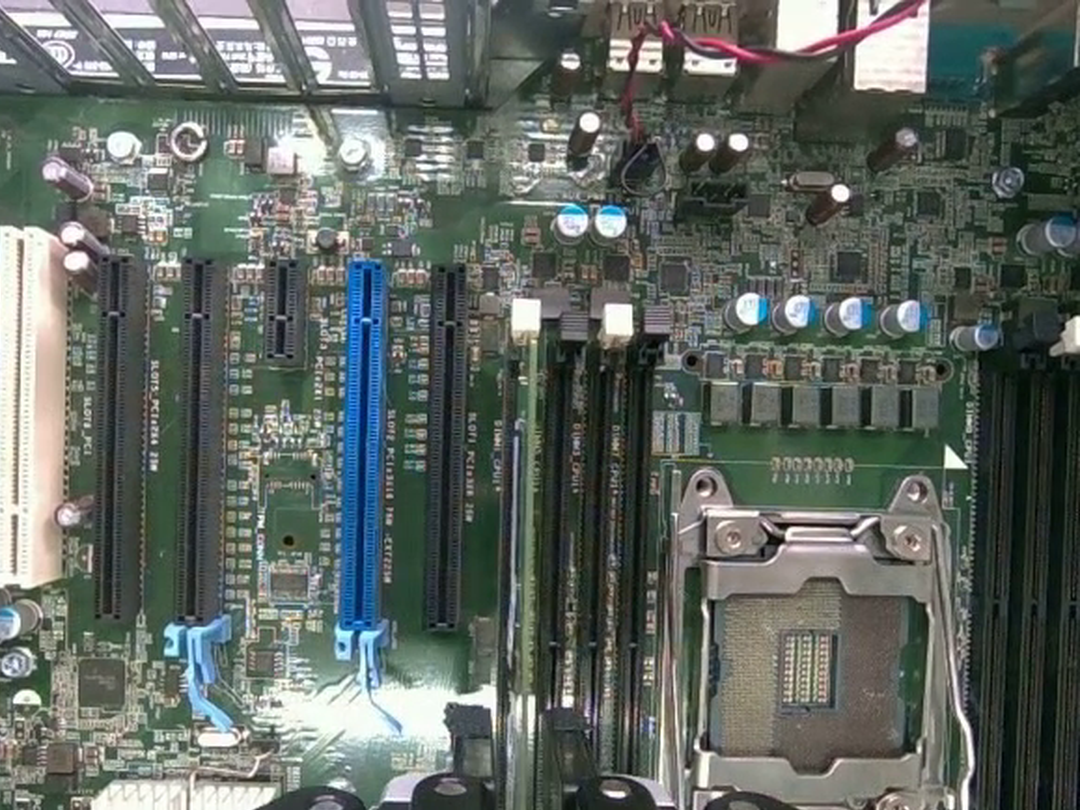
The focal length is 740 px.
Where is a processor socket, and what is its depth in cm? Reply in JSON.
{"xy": [812, 656], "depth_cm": 18.9}
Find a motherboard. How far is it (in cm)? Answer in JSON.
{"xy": [297, 558], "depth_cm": 18.9}
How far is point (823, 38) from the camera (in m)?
0.16
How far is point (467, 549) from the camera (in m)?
0.19
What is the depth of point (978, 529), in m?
0.19
